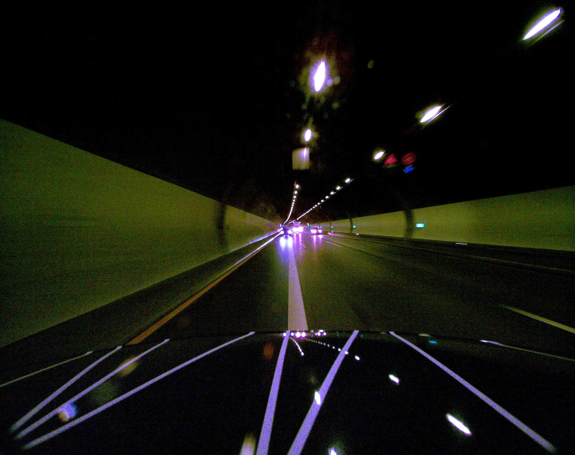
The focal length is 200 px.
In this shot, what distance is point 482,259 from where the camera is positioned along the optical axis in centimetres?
772

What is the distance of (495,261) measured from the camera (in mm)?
7250

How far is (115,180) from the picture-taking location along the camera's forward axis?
4526 millimetres

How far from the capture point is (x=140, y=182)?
521cm

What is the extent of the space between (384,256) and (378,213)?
20.3 metres

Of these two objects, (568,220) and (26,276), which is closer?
(26,276)

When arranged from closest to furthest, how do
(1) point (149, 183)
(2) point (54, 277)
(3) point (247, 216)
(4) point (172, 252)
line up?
(2) point (54, 277)
(1) point (149, 183)
(4) point (172, 252)
(3) point (247, 216)

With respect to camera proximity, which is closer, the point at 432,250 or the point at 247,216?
the point at 432,250

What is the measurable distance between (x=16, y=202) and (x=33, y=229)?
1.40 feet

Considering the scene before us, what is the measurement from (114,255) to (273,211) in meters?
32.9

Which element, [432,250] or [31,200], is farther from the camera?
[432,250]

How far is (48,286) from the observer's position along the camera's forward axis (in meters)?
3.23

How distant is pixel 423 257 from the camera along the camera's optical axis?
30.9ft

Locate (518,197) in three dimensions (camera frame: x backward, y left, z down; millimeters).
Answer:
(-11157, -12694, -1785)

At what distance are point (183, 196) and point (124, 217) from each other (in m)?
2.65

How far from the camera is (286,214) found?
253 ft

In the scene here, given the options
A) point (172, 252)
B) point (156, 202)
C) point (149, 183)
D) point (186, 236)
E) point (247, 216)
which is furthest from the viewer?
point (247, 216)

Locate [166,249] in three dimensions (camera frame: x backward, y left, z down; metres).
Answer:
(-6.39, 3.87, 0.61)

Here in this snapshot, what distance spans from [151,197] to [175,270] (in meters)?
2.40

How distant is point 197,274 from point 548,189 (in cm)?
1645

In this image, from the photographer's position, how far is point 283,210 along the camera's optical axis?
173ft

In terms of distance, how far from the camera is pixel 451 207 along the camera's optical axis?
1586cm

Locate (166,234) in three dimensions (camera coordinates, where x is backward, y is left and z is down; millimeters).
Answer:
(-6493, 3940, 156)
